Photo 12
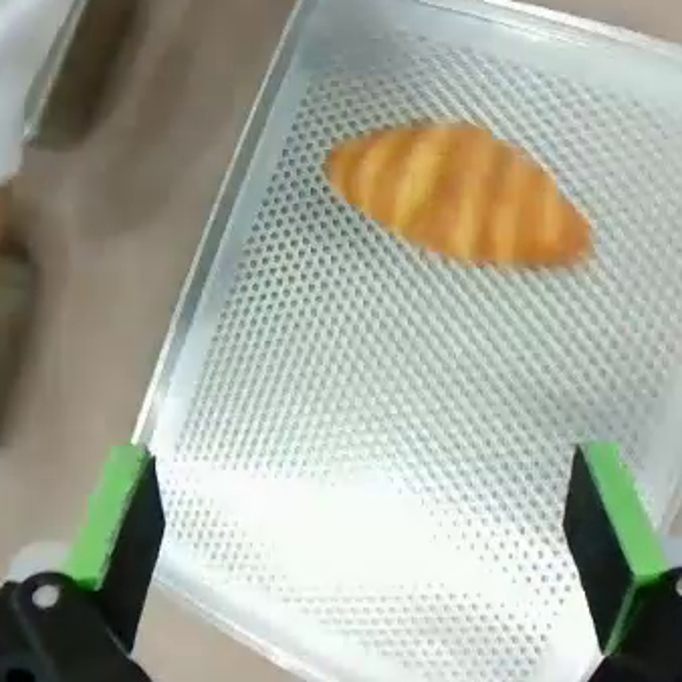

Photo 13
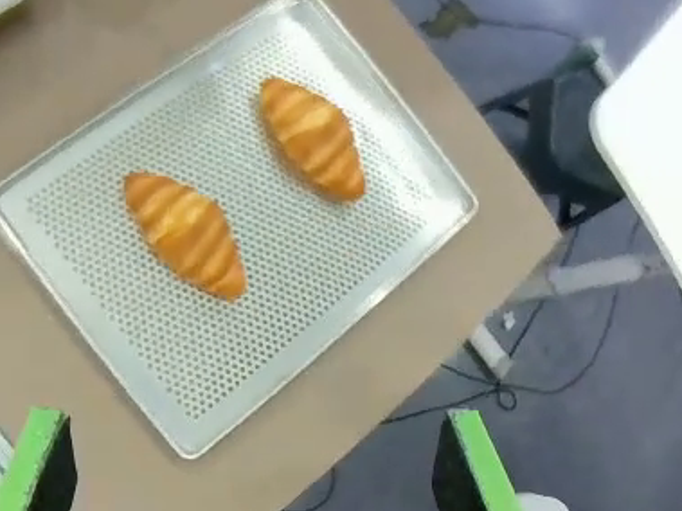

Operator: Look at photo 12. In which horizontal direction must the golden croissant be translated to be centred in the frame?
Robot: left
